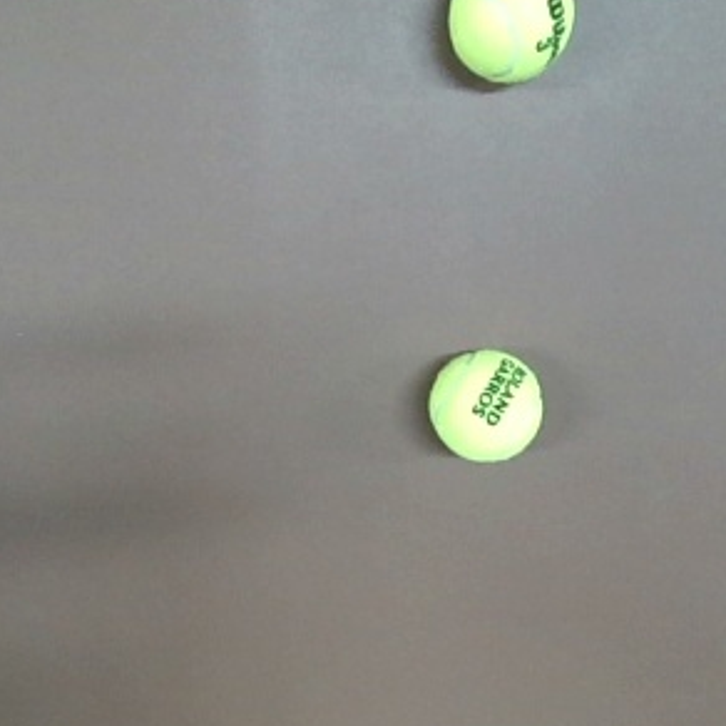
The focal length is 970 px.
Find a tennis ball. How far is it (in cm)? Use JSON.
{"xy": [510, 11], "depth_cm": 50.0}
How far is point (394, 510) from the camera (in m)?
0.641
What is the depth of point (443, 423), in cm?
57.6
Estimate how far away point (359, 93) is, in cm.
56.3
